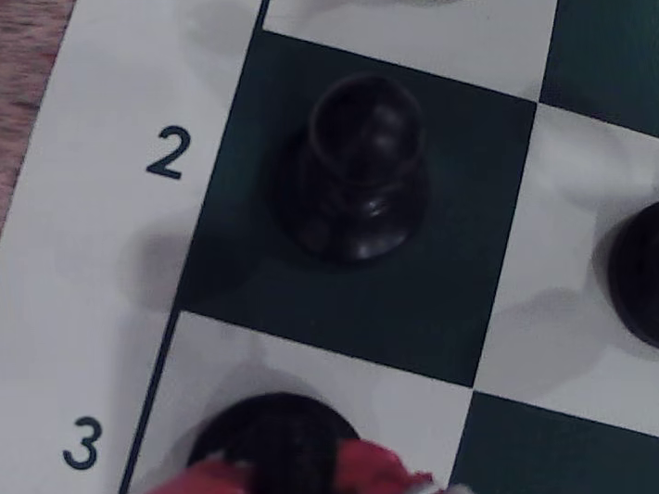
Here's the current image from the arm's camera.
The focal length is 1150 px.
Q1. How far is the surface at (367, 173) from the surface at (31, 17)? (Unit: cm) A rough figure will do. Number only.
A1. 6

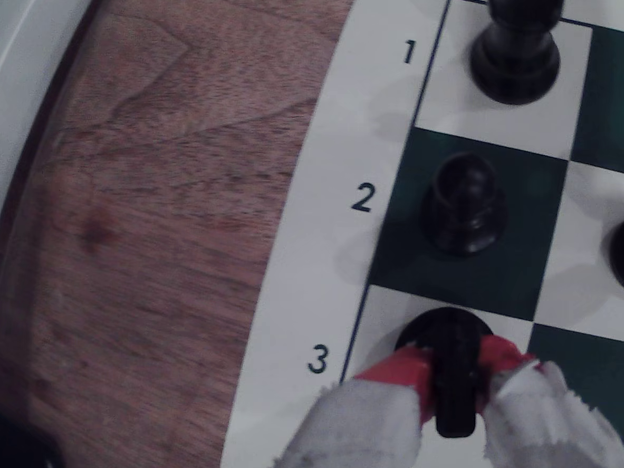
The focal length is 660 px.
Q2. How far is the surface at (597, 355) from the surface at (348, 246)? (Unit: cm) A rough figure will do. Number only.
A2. 6

